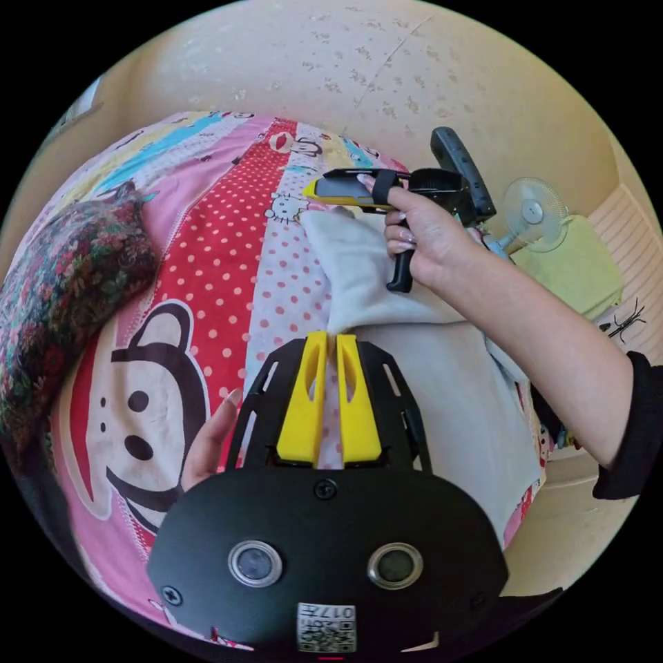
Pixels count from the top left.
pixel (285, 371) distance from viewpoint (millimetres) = 93
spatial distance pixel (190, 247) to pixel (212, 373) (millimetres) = 154
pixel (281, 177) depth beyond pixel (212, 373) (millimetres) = 172
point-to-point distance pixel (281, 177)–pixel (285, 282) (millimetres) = 298
